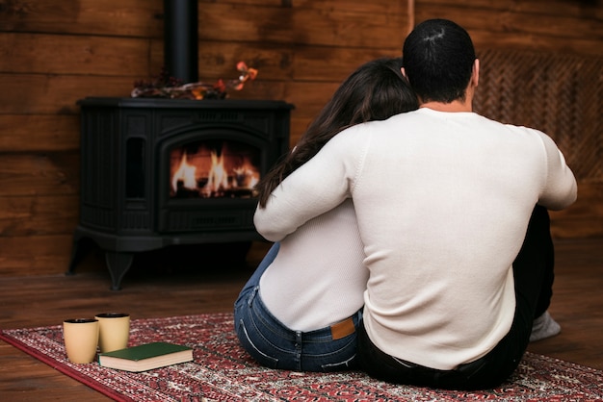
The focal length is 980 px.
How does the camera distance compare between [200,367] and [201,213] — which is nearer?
[200,367]

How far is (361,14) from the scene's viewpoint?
15.2 ft

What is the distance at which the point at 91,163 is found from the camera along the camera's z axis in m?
3.81

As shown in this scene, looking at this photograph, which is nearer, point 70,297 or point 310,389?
point 310,389

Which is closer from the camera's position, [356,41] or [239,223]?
[239,223]

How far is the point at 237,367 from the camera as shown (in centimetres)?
236

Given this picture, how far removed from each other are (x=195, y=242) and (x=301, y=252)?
158 centimetres

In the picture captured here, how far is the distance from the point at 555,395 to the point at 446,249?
1.51 ft

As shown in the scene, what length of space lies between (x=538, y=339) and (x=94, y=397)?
134 centimetres

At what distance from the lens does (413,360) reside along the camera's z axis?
207 centimetres

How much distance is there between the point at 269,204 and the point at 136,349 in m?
0.57

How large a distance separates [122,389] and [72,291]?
1539 mm

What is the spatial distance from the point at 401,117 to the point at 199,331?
1.13 m

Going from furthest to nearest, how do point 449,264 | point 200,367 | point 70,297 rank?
point 70,297, point 200,367, point 449,264

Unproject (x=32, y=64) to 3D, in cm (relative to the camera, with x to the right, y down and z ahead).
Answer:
(-106, -54, 384)

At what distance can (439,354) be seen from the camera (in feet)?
6.72

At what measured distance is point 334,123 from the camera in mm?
2203

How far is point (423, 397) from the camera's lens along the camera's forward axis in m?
2.06

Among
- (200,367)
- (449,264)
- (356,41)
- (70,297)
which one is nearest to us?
(449,264)

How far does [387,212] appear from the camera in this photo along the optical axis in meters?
1.99

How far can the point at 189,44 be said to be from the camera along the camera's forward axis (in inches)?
152

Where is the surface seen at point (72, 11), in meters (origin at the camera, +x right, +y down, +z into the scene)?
(-0.91, -0.76, 3.89)

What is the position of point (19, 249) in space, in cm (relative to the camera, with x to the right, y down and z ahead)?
(-112, 19, 390)
